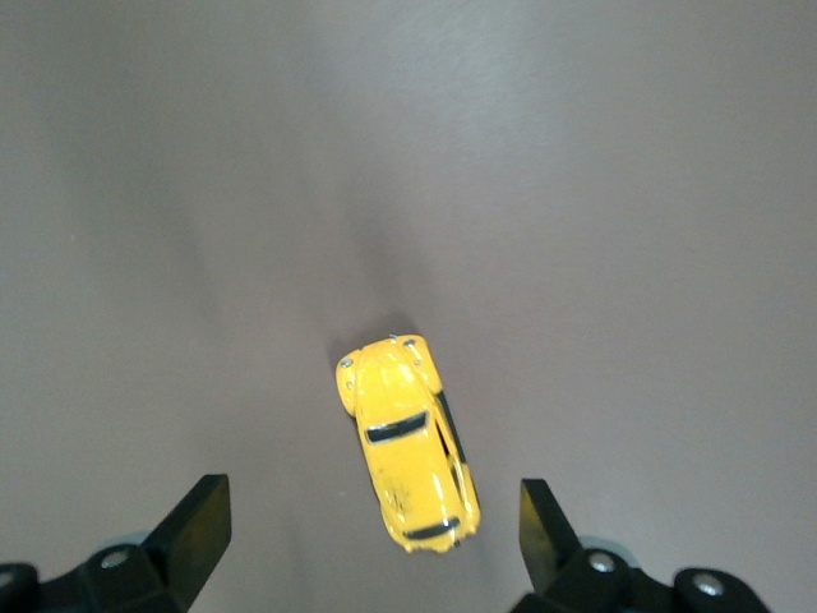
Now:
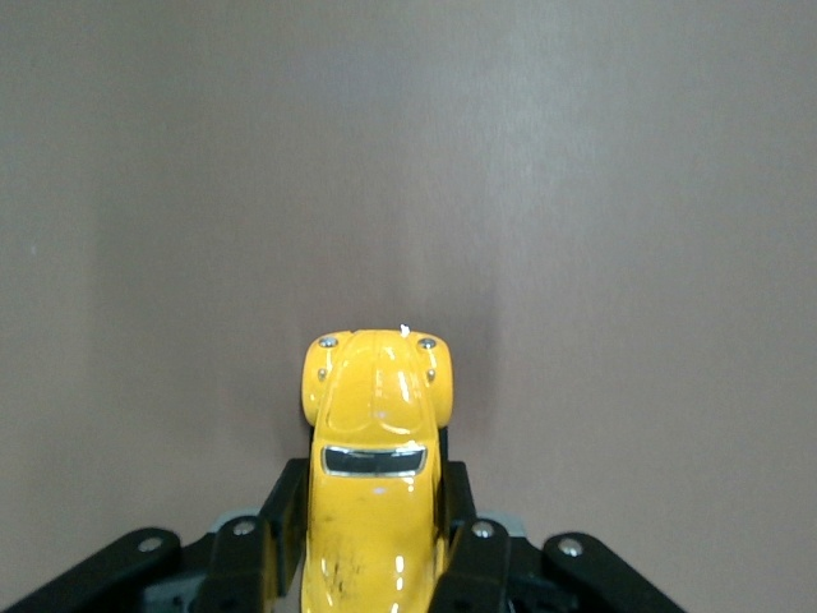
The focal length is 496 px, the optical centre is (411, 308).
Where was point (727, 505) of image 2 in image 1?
[575, 248]
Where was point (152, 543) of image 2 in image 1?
on the gripper
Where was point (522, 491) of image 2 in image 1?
[434, 284]
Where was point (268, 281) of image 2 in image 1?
[226, 205]
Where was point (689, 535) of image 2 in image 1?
[556, 276]
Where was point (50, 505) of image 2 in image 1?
[144, 390]
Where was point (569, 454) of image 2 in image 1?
[458, 249]
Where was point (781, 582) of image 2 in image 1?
[626, 287]
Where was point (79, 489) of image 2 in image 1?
[158, 376]
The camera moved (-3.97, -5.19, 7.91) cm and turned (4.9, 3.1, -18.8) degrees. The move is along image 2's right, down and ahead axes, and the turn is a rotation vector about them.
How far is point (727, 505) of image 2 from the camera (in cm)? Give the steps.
Same point in image 1: (575, 248)
Lens distortion: small
Without the rotation = (575, 248) rotated by (-4.9, -3.1, 18.8) degrees = (549, 341)
Disparity in x = 549 - 727 = -178 px
Pixels from centre = 549 - 411 = 138 px
Depth = (focal length * move right - pixels from centre * move ahead) / disparity = (496 * (-3.97) - 138 * 7.91) / (-178) = (-1969.12 - 1091.58) / (-178) = -3060.7 / (-178) = 17.2 cm
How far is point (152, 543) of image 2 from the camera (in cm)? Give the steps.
Same point in image 1: it moves with the camera, so can't triangulate
Depth by eye ~ 10.8 cm
